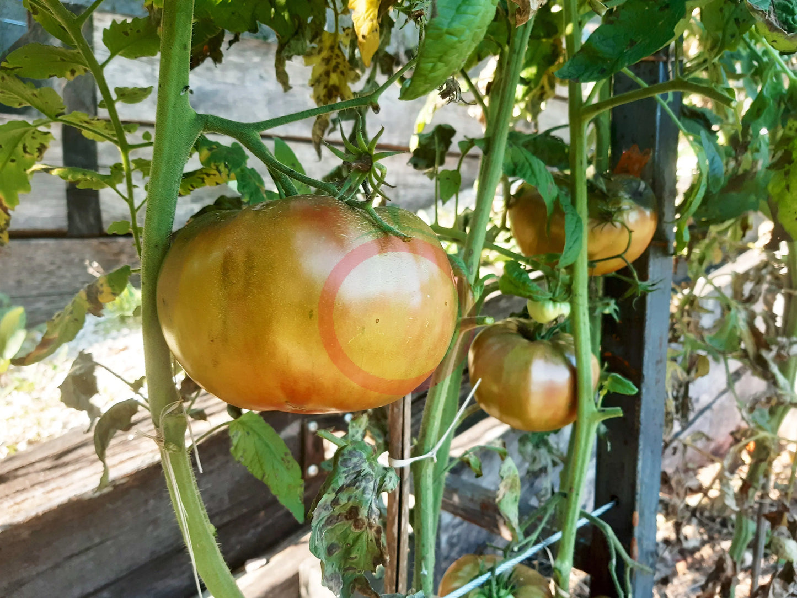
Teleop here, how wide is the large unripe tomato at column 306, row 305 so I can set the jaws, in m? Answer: I'd estimate 0.102 m.
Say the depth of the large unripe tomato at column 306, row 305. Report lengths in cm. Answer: I'd say 24.0 cm.
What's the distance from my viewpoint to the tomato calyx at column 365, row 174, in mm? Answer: The depth is 255 mm.
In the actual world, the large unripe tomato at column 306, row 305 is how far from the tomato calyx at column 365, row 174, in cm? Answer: Somewhere around 5.2 cm.
